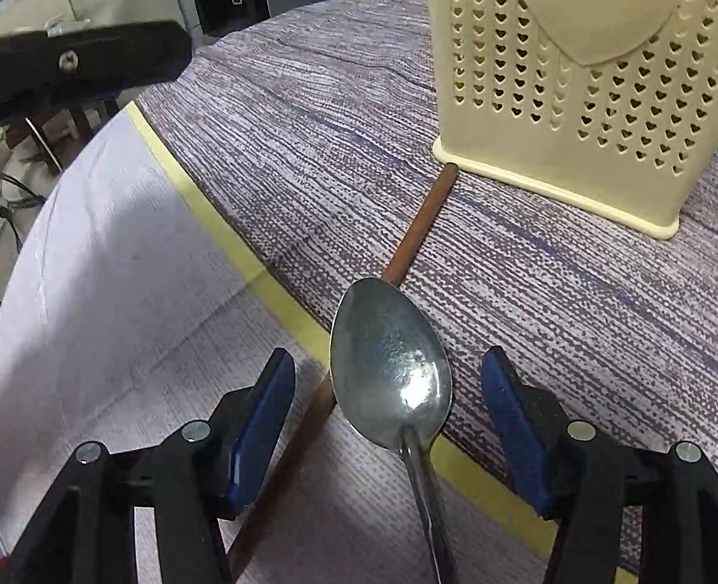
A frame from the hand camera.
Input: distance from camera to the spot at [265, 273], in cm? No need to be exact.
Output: approximately 16 cm
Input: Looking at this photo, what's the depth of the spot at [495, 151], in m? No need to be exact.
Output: approximately 0.16 m
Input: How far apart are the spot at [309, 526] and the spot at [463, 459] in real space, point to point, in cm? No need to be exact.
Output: approximately 5 cm
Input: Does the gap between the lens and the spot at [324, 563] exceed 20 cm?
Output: no
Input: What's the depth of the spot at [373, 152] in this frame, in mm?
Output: approximately 197 mm
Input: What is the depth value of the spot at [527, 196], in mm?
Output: approximately 165 mm
